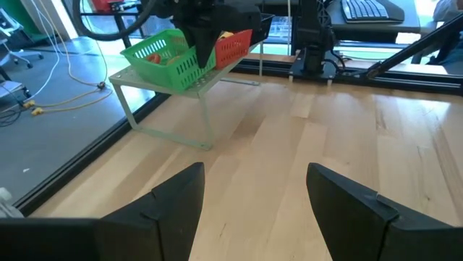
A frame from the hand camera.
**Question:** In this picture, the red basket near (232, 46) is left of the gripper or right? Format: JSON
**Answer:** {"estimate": "left"}

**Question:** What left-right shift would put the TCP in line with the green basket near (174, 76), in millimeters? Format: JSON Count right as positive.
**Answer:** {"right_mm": -102}

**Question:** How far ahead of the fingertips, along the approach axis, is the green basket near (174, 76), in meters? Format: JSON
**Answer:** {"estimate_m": 0.273}

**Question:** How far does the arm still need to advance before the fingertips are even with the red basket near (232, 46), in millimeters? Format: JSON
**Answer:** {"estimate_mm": 379}

